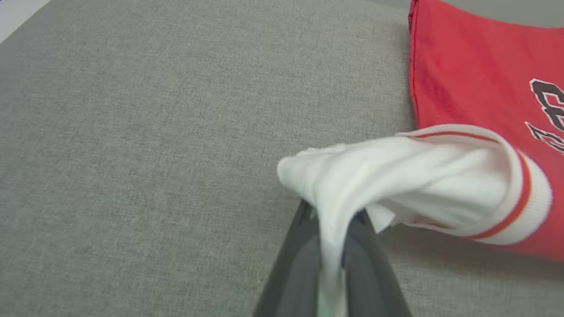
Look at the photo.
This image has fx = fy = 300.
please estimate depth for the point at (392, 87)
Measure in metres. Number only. 0.228
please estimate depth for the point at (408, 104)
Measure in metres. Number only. 0.219
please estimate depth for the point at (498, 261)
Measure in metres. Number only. 0.158
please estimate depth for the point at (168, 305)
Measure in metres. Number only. 0.149
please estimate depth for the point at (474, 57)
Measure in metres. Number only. 0.239
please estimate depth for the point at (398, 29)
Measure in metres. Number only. 0.280
